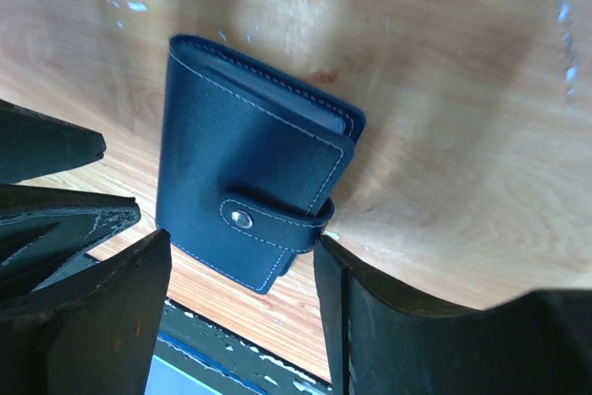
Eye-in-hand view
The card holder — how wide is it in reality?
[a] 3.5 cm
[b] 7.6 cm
b

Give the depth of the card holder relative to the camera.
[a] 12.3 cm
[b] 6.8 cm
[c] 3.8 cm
a

